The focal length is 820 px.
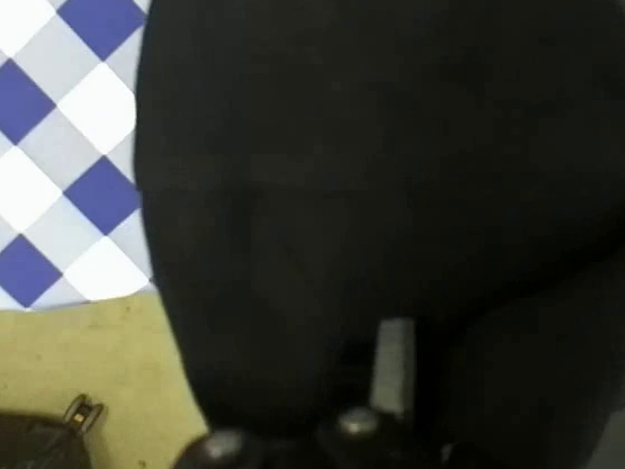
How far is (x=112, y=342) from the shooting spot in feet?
5.25

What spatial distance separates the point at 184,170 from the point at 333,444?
0.07 meters

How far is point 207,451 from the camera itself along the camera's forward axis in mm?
114

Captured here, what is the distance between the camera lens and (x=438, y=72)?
16.0 centimetres

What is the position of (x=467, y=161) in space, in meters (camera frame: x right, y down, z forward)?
(0.031, -0.014, 0.161)

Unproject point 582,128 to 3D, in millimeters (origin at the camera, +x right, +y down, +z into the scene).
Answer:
(54, -21, 160)

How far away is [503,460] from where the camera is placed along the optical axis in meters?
0.14

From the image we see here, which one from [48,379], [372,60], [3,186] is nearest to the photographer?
[372,60]

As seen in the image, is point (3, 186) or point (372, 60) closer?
point (372, 60)

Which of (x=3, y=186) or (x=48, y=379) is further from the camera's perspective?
(x=48, y=379)

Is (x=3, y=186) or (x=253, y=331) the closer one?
(x=253, y=331)

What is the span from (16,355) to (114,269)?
1157mm

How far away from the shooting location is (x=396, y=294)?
0.16m

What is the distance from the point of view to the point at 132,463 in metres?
1.69

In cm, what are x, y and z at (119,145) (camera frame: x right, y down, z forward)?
(-12.2, -5.7, 56.2)

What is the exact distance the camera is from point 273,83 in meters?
0.17

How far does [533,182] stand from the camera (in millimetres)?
161

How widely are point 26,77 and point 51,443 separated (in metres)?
1.12

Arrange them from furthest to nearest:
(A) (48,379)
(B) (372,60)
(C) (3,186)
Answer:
(A) (48,379), (C) (3,186), (B) (372,60)

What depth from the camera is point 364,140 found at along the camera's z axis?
6.38 inches

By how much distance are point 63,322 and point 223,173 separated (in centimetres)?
150.9

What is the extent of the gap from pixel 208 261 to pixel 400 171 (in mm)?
43

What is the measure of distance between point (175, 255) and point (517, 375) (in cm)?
7.4
